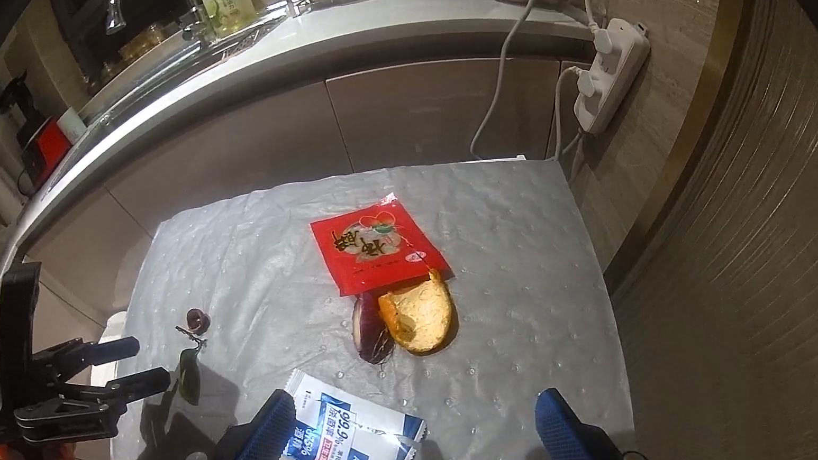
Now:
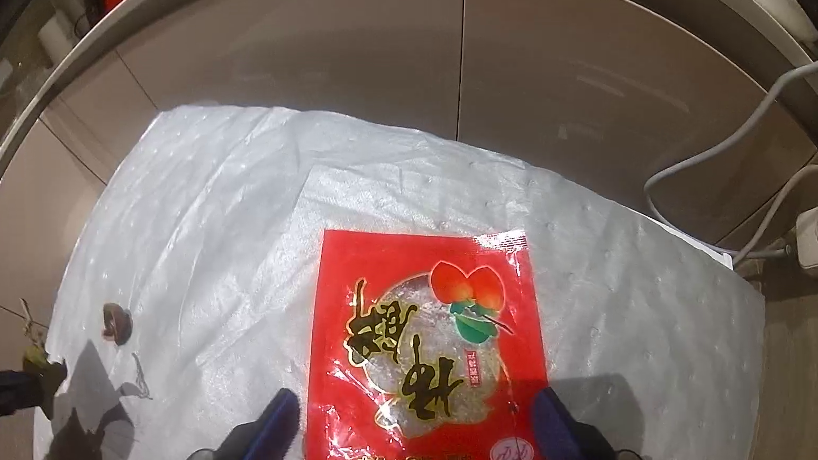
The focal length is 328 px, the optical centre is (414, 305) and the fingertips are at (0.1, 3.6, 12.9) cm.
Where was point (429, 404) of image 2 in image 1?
[374, 252]
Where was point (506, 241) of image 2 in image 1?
[388, 200]
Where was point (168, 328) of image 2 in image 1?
[239, 302]
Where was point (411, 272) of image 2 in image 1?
[351, 223]
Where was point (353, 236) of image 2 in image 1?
[323, 221]
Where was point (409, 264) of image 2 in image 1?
[350, 221]
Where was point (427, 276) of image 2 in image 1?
[359, 222]
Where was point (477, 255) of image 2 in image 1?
[377, 210]
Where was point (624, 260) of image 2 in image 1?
[447, 184]
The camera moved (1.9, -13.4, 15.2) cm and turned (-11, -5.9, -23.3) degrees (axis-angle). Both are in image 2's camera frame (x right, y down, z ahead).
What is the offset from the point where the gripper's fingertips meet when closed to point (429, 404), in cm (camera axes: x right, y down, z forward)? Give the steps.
Same point in image 1: (374, 252)
Lens distortion: small
Without the rotation = (374, 252) rotated by (11, 5.9, 23.3) degrees = (444, 181)
Disparity in y = 181 - 404 = -223 px
Pixels from centre = 181 - 305 = -124 px
Depth = (focal length * move down - pixels from centre * move ahead) / disparity = (328 * (-13.4) - (-124) * 15.2) / (-223) = (-4395.2 - (-1884.8)) / (-223) = -2510.4 / (-223) = 11.3 cm
Right of the camera = (x - centre x) * depth / focal length = (429 - 414) * 11.3 / 328 = 0.5 cm
Down from the camera = (y - centre y) * depth / focal length = (404 - 305) * 11.3 / 328 = 3.4 cm
Offset = (right, down, depth) - fingertips = (0.5, 3.4, 11.3) - (0.1, 3.6, 12.9) = (0.4, -0.2, -1.6) cm
Between the fingers? yes
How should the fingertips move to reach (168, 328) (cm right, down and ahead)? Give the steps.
Same point in image 1: (239, 302)
Lens distortion: too large to triangulate
Depth ≈ 14.4 cm
Right of the camera ≈ -13.7 cm
Down from the camera ≈ 1.3 cm
Offset = (right, down, depth) - fingertips = (-13.7, 1.3, 14.4) - (0.1, 3.6, 12.9) = (-13.8, -2.3, 1.5) cm
Between the fingers? no
